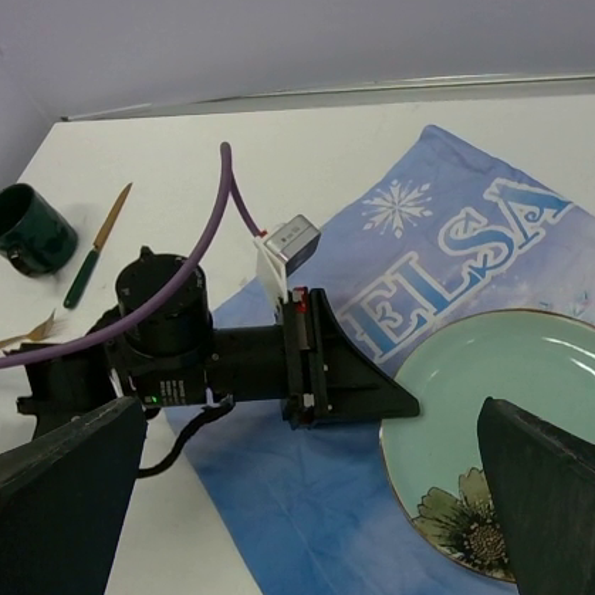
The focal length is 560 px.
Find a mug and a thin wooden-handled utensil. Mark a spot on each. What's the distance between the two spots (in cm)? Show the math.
Mug: pixel (17, 223), depth ≈ 64.1 cm
Thin wooden-handled utensil: pixel (80, 281), depth ≈ 67.2 cm
Gap in the image plane ≈ 8.8 cm
Depth gap = 67.2 - 64.1 = 3.1 cm
Straight-line distance = √(gap in the image plane² + depth gap²) = √(8.8² + 3.1²) = 9.3 cm
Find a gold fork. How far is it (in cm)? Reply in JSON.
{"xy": [48, 327], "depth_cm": 65.9}
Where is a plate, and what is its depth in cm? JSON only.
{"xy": [547, 362], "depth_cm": 42.6}
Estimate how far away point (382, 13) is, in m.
0.597
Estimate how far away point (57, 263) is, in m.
0.699
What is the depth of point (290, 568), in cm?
42.3
